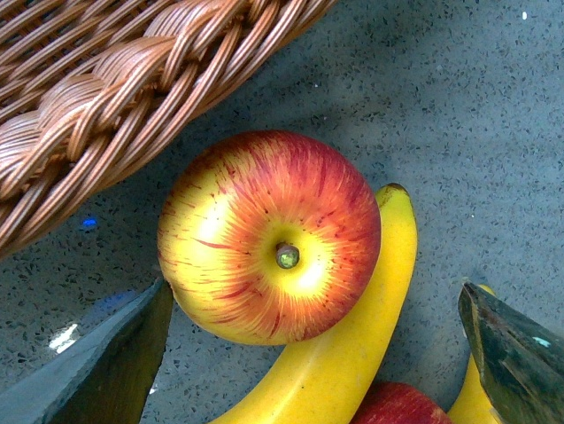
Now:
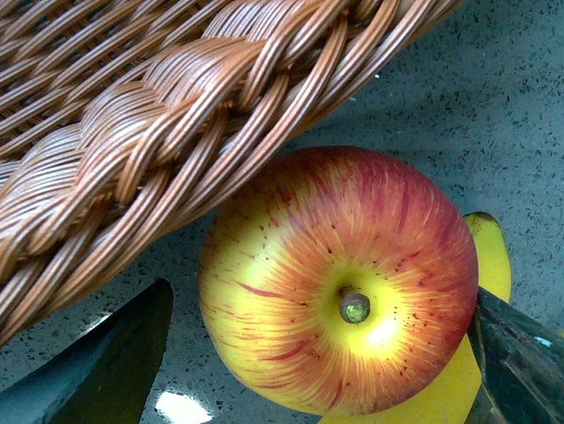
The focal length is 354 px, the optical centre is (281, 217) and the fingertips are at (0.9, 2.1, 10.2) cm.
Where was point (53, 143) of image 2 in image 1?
[14, 126]
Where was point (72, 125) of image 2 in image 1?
[30, 112]
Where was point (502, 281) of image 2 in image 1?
[408, 238]
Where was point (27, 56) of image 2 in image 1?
out of view
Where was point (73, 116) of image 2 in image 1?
[31, 105]
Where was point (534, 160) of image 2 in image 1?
[442, 140]
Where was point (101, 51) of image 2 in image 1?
[54, 48]
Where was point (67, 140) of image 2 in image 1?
[27, 123]
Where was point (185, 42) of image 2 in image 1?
[129, 40]
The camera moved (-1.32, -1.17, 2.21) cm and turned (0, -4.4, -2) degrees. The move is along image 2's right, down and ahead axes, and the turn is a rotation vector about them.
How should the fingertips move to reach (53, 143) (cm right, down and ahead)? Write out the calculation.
In image 1: (14, 126)
Lens distortion: small
Without the rotation = (14, 126) rotated by (0, 4.4, 2) degrees = (57, 122)
Shift in y = 122 - 143 = -21 px
Pixels from centre = 122 - 217 = -95 px
Depth = (focal length * move down - pixels from centre * move ahead) / shift = (354 * (-1.17) - (-95) * 2.21) / (-21) = (-414.18 - (-209.95)) / (-21) = -204.23 / (-21) = 9.7 cm
Right of the camera = (x - centre x) * depth / focal length = (53 - 281) * 9.7 / 354 = -6.2 cm
Down from the camera = (y - centre y) * depth / focal length = (143 - 217) * 9.7 / 354 = -2.0 cm
Offset = (right, down, depth) - fingertips = (-6.2, -2.0, 9.7) - (0.9, 2.1, 10.2) = (-7.1, -4.1, -0.5) cm
Between the fingers? no
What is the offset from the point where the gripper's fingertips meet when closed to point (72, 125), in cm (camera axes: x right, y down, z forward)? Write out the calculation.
In image 1: (30, 112)
Lens distortion: small
Without the rotation = (30, 112) rotated by (0, 4.4, 2) degrees = (72, 109)
Shift in y = 109 - 125 = -16 px
Pixels from centre = 109 - 217 = -108 px
Depth = (focal length * move down - pixels from centre * move ahead) / shift = (354 * (-1.17) - (-108) * 2.21) / (-16) = (-414.18 - (-238.68)) / (-16) = -175.5 / (-16) = 11.0 cm
Right of the camera = (x - centre x) * depth / focal length = (72 - 281) * 11.0 / 354 = -6.5 cm
Down from the camera = (y - centre y) * depth / focal length = (125 - 217) * 11.0 / 354 = -2.9 cm
Offset = (right, down, depth) - fingertips = (-6.5, -2.9, 11.0) - (0.9, 2.1, 10.2) = (-7.4, -5.0, 0.8) cm
Between the fingers? no
